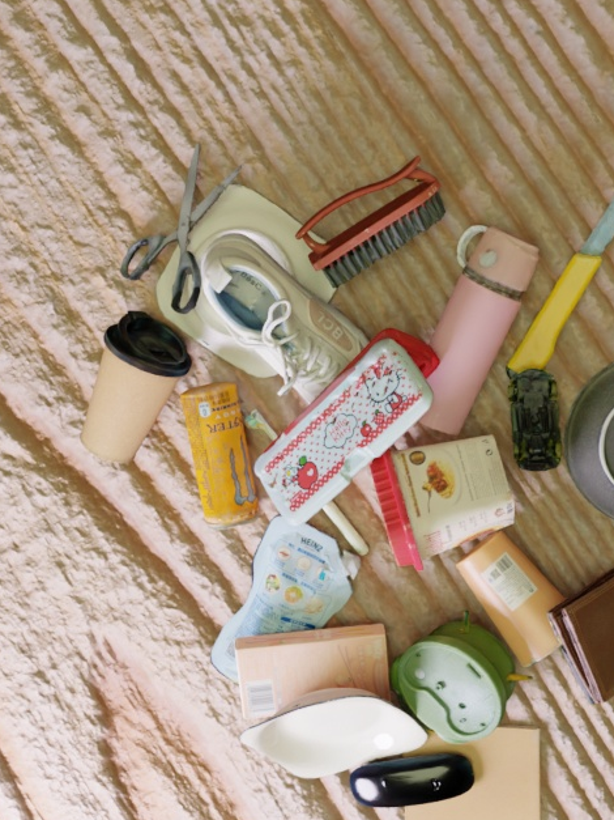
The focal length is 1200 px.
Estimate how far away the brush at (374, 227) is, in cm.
115.3
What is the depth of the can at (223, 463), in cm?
123.7
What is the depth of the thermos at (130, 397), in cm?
123.2
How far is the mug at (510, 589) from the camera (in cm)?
120.0
